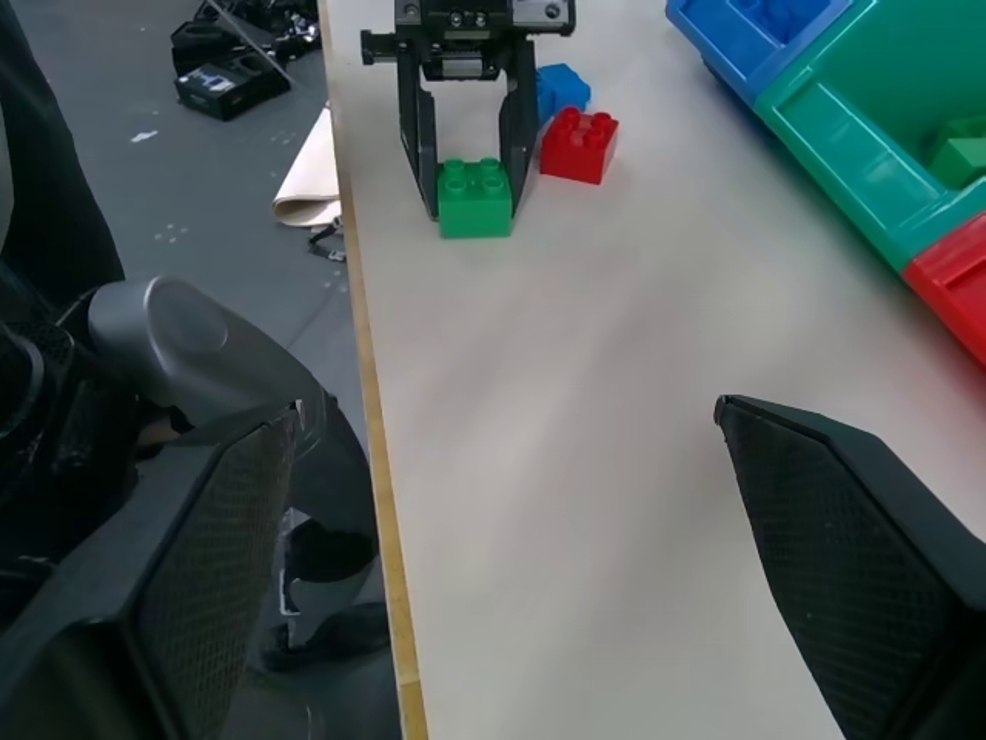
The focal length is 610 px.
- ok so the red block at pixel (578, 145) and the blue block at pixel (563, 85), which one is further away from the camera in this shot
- the blue block
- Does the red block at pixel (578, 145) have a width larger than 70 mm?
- nope
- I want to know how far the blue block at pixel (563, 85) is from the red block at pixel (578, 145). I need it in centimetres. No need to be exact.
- 7 cm
